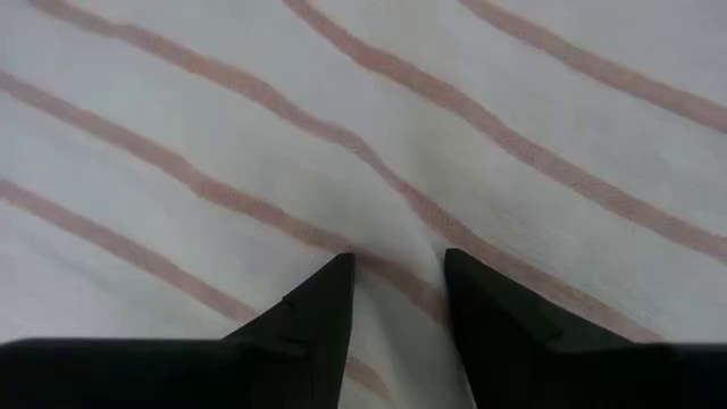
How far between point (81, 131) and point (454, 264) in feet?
0.456

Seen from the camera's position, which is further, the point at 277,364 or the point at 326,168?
the point at 326,168

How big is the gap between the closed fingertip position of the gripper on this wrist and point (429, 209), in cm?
2.2

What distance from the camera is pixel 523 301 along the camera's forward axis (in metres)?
0.072

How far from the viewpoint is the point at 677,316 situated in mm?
106

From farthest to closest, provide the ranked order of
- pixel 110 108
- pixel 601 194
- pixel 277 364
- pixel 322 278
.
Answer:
pixel 110 108, pixel 601 194, pixel 322 278, pixel 277 364

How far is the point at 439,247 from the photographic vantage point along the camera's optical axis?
11.4 centimetres

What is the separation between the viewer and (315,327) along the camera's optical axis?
63 millimetres

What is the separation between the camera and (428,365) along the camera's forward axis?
107 millimetres

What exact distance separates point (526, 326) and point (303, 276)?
0.237 feet

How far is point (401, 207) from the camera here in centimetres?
11.5

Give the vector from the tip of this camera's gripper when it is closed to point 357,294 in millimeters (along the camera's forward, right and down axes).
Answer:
(4, -13, 7)

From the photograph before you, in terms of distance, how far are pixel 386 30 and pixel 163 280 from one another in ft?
0.373

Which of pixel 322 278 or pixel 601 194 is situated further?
pixel 601 194

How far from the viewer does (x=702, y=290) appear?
0.106 meters

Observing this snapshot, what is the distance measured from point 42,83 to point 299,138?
10.2 cm

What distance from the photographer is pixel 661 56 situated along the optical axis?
0.374ft

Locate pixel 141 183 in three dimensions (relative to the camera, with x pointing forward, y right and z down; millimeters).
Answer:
(128, -79, -9)

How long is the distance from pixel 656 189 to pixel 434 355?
83 mm

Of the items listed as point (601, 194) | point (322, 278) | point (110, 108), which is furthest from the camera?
point (110, 108)

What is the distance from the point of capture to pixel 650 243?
109 mm

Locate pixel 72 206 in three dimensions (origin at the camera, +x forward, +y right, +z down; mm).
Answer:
(130, -105, -1)

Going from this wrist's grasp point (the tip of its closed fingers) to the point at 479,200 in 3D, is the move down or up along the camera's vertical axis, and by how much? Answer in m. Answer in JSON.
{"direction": "up", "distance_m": 0.022}

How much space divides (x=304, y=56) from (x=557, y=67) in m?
0.084

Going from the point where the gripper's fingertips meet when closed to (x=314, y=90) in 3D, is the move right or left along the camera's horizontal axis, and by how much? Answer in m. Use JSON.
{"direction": "left", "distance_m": 0.028}

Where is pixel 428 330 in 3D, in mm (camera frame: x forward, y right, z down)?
(108, 18, 35)
